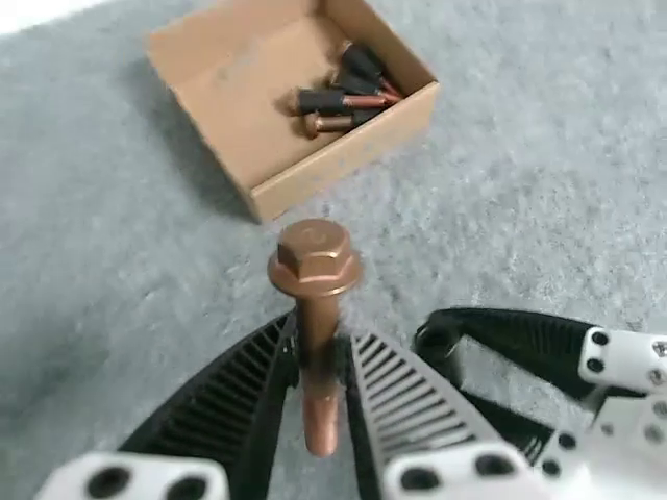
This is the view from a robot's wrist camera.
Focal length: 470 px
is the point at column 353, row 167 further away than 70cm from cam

no

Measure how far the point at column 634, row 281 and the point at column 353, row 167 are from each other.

about 20.4cm

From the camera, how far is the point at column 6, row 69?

about 38.3cm

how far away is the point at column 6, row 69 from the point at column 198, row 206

about 21.0cm

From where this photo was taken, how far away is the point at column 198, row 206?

about 33.9cm

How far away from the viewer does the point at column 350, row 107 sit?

about 34.4cm

